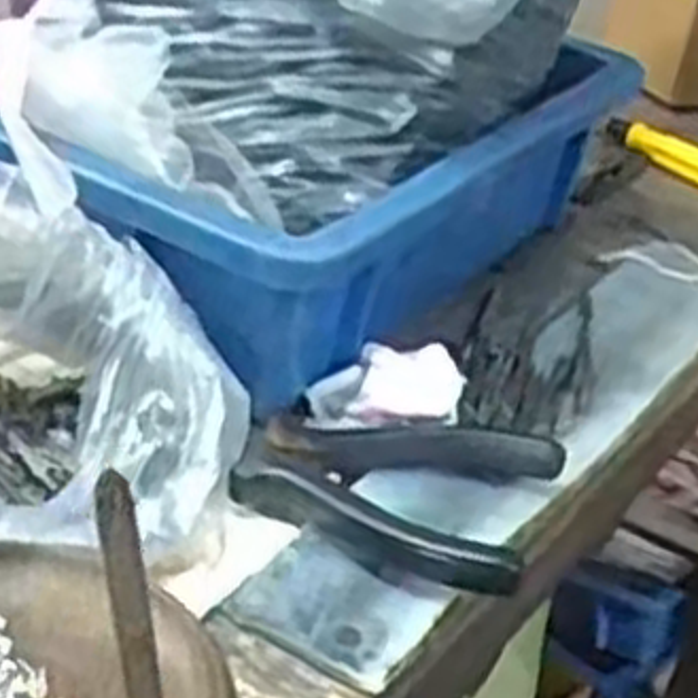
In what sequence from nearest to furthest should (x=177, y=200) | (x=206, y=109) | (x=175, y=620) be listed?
1. (x=175, y=620)
2. (x=177, y=200)
3. (x=206, y=109)

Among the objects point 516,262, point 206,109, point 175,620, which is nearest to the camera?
point 175,620

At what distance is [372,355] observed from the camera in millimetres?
504

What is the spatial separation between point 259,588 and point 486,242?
0.266 meters

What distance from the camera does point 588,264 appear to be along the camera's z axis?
65.9 cm

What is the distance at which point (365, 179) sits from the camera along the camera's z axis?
0.540m

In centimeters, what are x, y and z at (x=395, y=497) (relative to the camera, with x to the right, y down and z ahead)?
(1.5, 4.8, 47.3)

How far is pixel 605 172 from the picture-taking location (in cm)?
74.2

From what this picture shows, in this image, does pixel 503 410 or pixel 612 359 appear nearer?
pixel 503 410

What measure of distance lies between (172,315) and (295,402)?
0.198 feet

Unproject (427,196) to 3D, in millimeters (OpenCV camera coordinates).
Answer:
(26, -51, 503)

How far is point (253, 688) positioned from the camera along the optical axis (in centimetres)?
39.2

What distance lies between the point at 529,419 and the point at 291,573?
123 mm

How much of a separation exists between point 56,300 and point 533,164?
244 mm

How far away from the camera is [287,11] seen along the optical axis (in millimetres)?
537

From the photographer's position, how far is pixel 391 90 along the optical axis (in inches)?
21.24

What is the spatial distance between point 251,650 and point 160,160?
0.176 m

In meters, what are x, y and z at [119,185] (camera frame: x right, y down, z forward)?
(-0.073, -0.052, 0.472)

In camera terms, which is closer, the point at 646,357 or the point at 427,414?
the point at 427,414

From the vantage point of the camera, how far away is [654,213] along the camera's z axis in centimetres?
72.5

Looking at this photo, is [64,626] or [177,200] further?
[177,200]

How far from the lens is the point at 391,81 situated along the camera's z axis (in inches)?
21.22

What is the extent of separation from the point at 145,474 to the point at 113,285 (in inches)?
2.39
